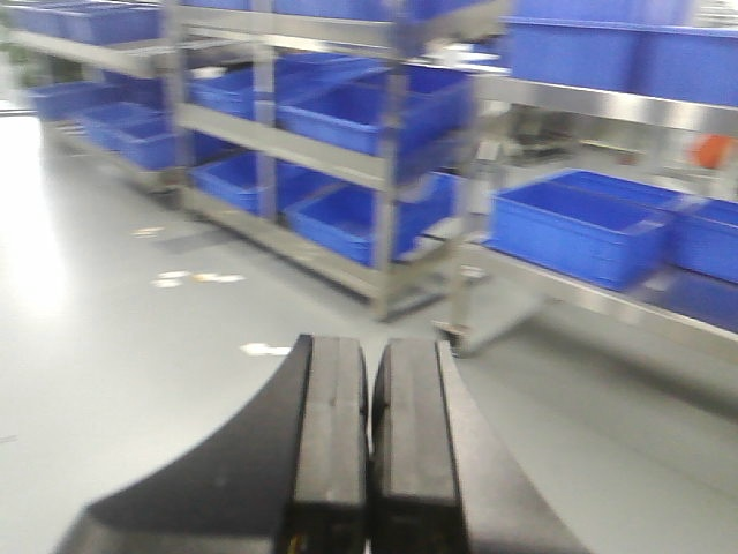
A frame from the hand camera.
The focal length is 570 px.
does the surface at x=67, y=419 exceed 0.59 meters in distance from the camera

Yes

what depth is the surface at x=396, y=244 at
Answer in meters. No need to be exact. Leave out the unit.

2.0

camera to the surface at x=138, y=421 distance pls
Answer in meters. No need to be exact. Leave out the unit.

1.4

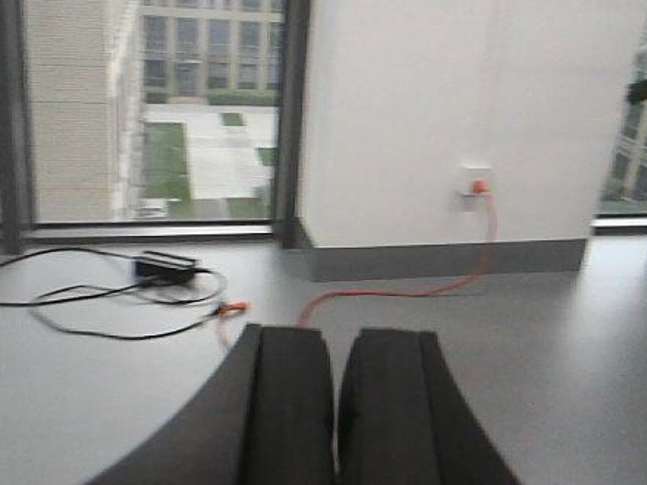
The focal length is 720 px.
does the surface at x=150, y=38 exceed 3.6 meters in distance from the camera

No

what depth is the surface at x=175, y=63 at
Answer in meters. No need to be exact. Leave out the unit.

2.3

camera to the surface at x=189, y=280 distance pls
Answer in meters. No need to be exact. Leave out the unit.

2.0

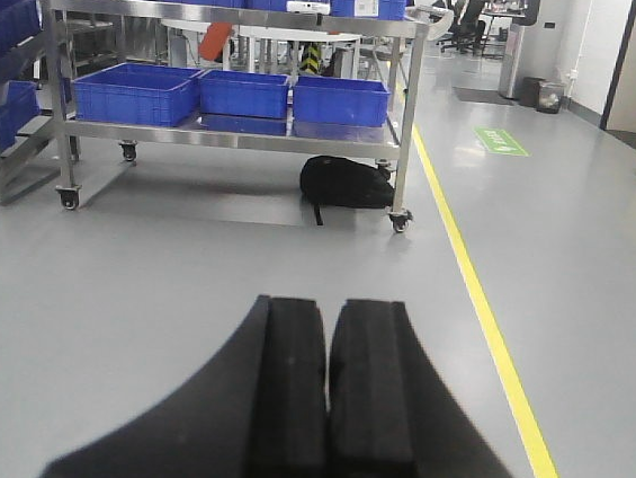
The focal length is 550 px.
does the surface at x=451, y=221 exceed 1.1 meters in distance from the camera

Yes

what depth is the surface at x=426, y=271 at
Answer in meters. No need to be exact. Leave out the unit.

2.1

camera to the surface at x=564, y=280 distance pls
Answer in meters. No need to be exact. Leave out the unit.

2.2

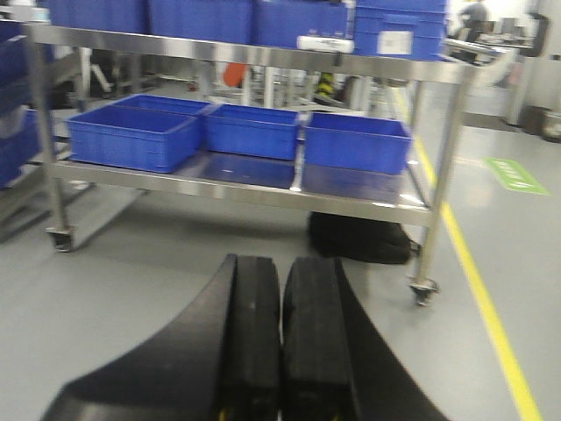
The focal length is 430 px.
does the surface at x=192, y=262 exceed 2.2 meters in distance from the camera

No

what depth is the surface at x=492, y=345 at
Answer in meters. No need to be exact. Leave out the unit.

1.5

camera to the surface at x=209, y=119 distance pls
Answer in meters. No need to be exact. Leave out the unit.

1.9

